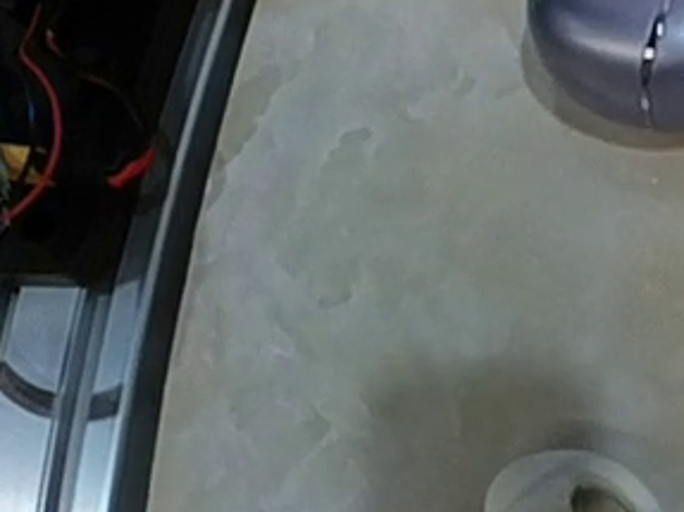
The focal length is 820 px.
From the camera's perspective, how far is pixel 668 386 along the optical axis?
0.12 m

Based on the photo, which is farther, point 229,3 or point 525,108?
point 229,3

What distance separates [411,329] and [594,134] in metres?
0.05

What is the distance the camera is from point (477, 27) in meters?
0.16

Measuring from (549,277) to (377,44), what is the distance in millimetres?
64

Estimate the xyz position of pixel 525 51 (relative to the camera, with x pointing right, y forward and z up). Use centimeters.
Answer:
(3.4, 15.0, 4.0)

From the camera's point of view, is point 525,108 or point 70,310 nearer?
point 525,108

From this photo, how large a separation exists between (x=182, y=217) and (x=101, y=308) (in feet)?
0.08

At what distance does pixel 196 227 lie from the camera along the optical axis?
0.541 ft

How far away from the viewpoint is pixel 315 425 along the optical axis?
0.453ft

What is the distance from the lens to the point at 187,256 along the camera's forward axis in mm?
163

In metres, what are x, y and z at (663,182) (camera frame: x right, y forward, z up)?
(0.054, 0.129, 0.013)

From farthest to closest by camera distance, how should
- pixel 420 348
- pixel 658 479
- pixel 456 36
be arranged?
1. pixel 456 36
2. pixel 420 348
3. pixel 658 479

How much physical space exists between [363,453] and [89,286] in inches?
2.91

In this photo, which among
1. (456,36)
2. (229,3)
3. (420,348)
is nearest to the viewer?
(420,348)

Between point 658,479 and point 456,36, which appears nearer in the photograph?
point 658,479

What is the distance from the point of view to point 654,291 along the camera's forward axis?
0.404 ft

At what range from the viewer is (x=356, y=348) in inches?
5.53

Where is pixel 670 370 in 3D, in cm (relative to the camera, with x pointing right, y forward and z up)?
(5.0, 11.7, -1.8)

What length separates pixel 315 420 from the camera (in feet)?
0.46

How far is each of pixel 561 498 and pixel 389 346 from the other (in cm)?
4.1

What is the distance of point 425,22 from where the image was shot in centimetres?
16.2

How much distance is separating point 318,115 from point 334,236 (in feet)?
0.09
